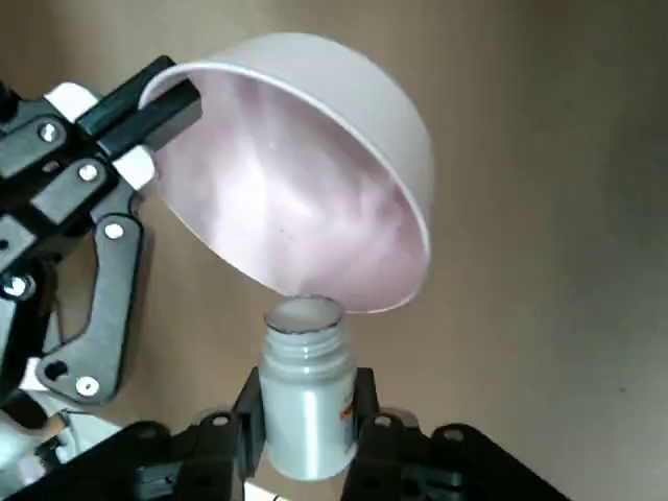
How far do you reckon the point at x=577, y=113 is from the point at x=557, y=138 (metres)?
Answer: 0.019m
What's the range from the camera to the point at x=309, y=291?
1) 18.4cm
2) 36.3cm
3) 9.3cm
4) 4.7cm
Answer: 1)
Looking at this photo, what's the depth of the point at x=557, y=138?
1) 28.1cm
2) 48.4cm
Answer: 1)
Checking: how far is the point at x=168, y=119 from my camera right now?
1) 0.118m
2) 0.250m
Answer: 1)
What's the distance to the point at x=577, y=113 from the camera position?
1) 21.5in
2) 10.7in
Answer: 2)
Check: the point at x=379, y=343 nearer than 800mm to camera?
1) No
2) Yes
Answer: 2)
